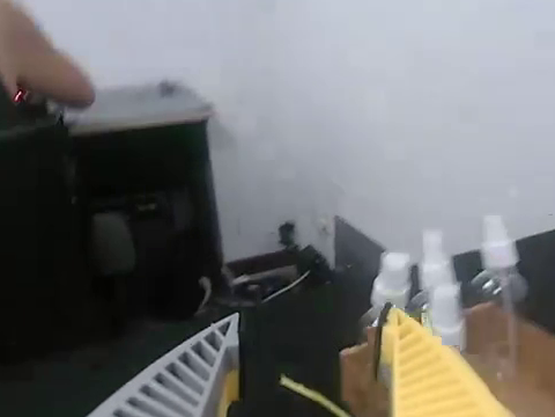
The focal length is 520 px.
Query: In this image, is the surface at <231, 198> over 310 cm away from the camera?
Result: no
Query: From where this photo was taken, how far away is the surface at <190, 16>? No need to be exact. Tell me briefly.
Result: 167 cm.
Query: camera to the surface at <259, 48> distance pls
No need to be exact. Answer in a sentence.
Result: Its depth is about 172 cm.
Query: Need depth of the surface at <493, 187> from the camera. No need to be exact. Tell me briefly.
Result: Roughly 96 cm from the viewpoint.
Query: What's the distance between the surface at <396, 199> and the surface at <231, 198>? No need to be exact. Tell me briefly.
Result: Around 74 cm.
